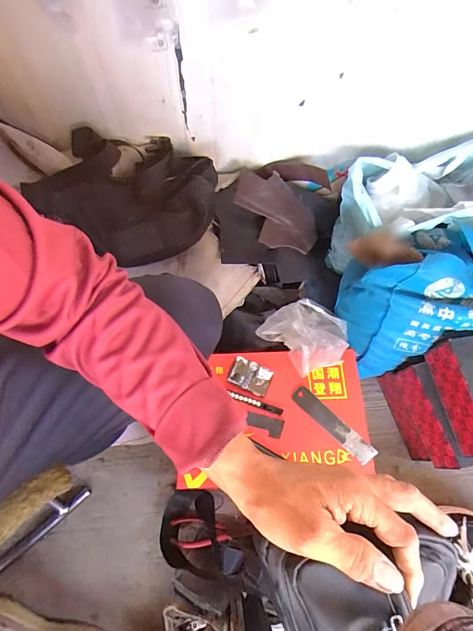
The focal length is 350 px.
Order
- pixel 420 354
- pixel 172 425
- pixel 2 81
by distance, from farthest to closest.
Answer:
pixel 420 354 → pixel 2 81 → pixel 172 425

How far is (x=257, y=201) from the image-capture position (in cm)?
60.5

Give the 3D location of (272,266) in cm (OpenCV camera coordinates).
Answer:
(6.5, -8.9, 63.9)

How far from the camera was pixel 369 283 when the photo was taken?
544 millimetres

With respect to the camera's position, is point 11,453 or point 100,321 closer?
point 100,321

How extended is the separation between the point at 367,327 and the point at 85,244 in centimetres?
45.4

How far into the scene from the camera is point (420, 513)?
27.7 centimetres

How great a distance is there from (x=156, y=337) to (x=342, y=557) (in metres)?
0.209

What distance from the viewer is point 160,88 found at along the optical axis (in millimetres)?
497

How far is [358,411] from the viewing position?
24.80 inches

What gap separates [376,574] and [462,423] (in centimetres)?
36.8

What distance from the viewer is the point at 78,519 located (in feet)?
2.052

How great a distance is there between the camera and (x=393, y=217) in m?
0.617

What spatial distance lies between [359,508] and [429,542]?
75 millimetres

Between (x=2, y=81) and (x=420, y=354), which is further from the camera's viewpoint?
(x=420, y=354)

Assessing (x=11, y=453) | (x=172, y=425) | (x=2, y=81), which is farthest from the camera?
(x=2, y=81)

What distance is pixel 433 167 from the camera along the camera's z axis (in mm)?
605

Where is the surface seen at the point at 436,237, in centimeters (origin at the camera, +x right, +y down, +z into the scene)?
(33.0, -12.9, 58.6)

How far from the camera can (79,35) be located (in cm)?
38.4

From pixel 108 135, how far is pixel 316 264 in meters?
0.418

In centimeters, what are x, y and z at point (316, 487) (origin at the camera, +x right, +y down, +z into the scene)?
(5.8, 12.5, 25.8)

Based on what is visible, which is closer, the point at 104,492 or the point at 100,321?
the point at 100,321

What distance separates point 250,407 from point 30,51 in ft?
1.850
